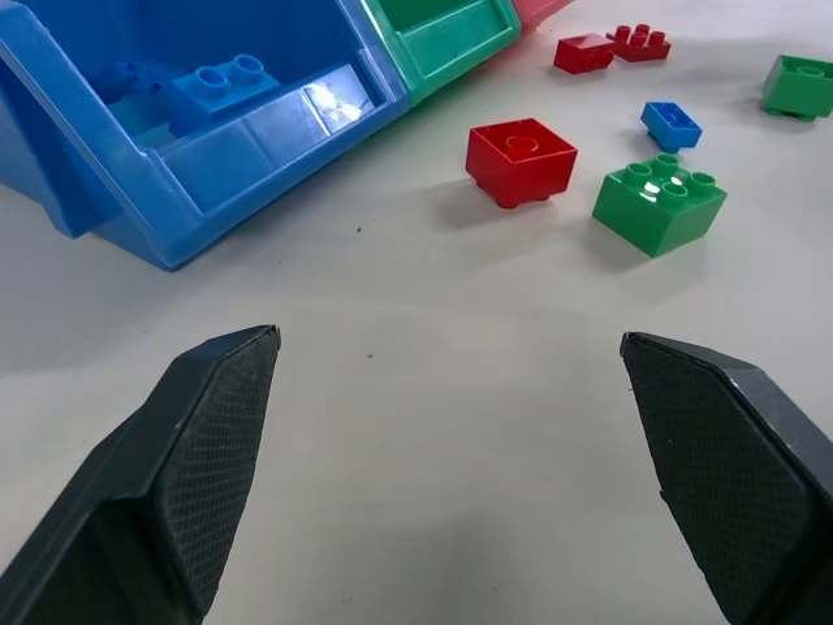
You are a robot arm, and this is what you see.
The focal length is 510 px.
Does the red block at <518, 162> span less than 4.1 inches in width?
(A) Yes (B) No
A
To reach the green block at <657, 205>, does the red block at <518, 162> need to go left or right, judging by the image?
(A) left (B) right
B
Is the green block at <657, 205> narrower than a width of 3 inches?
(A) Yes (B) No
A
